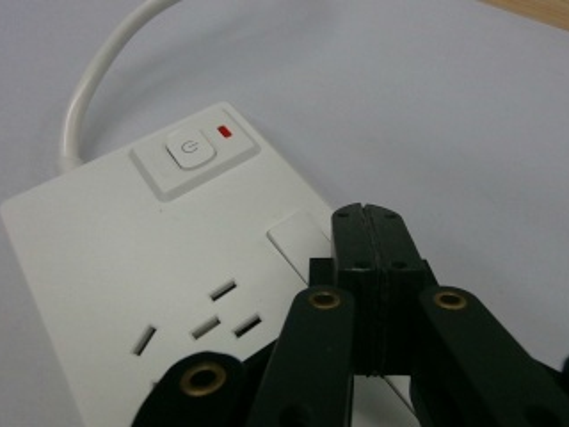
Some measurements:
narrower than 2.3 centimeters, the power button at pixel (191, 150)? True or false? True.
How far away does the power button at pixel (191, 150) sit from the point where this was shot (cm)? The depth of the power button at pixel (191, 150) is 13.2 centimeters.
